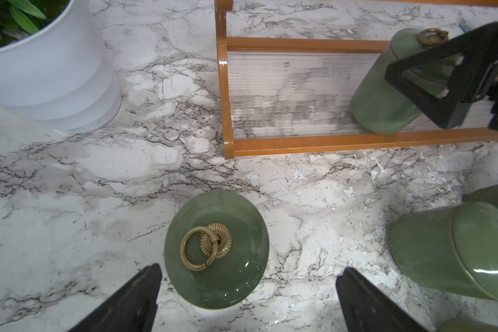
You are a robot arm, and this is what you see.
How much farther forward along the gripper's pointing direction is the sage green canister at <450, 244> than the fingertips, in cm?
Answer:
About 5.2 cm, forward only.
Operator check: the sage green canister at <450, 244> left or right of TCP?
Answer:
The answer is right.
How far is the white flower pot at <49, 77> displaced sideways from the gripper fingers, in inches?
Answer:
6.6 in to the left, more or less.
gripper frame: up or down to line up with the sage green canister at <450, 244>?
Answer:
Go down.
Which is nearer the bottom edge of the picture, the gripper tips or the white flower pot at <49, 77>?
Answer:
The gripper tips are nearer the bottom of the picture than the white flower pot at <49, 77>.
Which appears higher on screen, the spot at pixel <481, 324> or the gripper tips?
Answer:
In the 2D image, the gripper tips appear higher than the spot at pixel <481, 324>.
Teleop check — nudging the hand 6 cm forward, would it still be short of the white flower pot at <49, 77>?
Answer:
Yes.
